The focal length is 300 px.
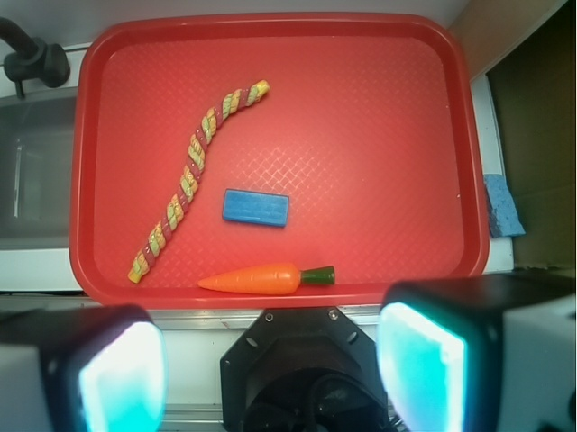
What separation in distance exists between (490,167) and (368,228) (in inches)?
6.37

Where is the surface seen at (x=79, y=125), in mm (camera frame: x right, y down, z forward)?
(-197, -96, 290)

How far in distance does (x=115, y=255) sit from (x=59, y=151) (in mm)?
131

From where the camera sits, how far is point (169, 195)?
11.62 inches

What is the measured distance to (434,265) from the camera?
29.3 centimetres

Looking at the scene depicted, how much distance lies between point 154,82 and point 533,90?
1.299 ft

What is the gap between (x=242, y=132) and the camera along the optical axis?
303 mm

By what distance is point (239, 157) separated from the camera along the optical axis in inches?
11.81

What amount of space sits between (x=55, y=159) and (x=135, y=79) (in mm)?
121

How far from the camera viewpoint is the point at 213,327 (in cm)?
28.4

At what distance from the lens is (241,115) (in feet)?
1.00

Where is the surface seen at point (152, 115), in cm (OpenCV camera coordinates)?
(-12.6, -10.9, 30.4)

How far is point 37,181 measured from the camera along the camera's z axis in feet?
0.98

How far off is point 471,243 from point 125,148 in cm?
36.4

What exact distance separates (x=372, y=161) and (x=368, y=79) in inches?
3.58

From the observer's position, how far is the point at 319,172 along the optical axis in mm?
300

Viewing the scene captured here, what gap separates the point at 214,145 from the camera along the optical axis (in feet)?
0.99

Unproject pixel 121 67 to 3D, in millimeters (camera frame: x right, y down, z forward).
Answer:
(-166, -167, 311)
